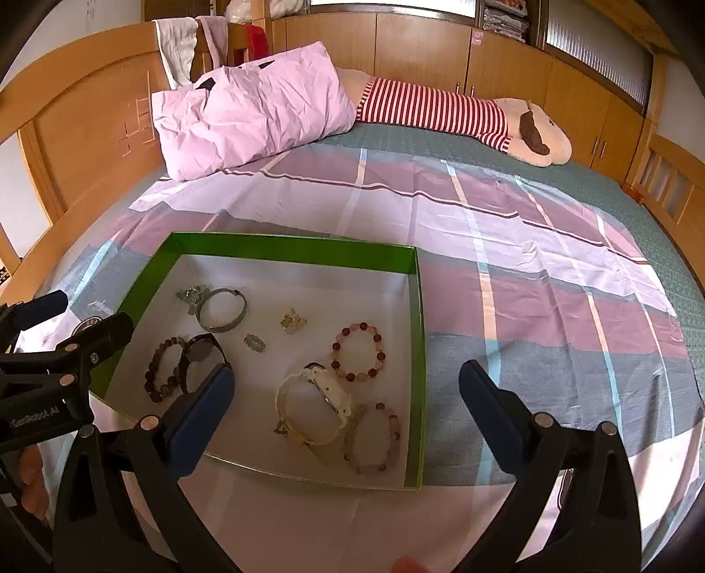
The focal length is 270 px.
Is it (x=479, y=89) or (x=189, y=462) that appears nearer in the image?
(x=189, y=462)

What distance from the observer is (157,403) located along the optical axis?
200mm

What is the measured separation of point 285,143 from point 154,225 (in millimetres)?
357

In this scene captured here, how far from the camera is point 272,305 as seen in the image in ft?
0.945

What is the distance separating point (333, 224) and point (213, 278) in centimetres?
18.8

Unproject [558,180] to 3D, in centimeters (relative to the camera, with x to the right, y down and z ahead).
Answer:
(66.3, -33.6, 61.5)

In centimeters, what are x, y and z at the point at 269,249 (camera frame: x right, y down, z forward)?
(-8.2, -3.9, 26.9)

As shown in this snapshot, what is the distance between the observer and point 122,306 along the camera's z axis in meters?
0.195

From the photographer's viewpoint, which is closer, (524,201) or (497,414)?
(497,414)

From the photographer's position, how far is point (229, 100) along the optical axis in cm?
46.6

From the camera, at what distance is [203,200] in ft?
1.471

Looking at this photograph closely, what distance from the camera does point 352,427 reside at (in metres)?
0.203

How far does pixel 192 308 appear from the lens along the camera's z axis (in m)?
0.276

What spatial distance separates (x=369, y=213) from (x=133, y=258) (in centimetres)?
39.7

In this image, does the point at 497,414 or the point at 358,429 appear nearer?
the point at 497,414

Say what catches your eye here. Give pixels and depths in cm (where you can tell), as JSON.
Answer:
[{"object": "red beaded bracelet", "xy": [358, 351]}, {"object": "striped plush toy", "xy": [463, 115], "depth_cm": 72.6}, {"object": "plaid bedsheet", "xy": [528, 246], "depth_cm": 36.8}, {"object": "pale pink beaded bracelet", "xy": [375, 436]}, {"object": "pink pillow", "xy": [250, 110], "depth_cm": 48.9}, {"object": "cream watch", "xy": [313, 410], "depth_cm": 21.5}]

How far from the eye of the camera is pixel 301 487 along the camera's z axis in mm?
169

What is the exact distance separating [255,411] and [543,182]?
0.841 metres
